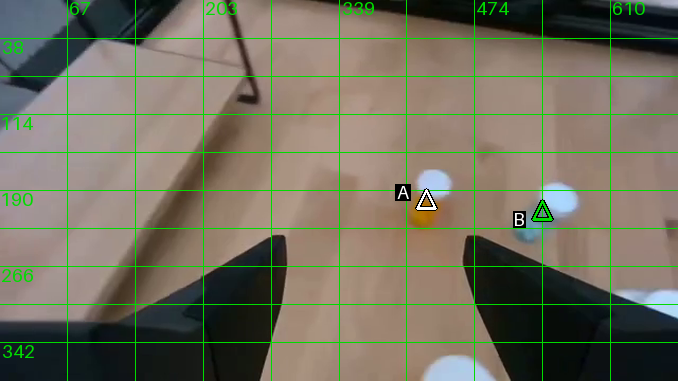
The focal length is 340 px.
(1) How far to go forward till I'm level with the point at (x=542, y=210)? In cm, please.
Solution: 14.8 centimetres along the approach axis.
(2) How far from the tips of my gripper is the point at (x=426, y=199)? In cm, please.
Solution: Around 17.0 centimetres, I'd say.
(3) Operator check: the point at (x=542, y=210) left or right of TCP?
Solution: Right, that's it.
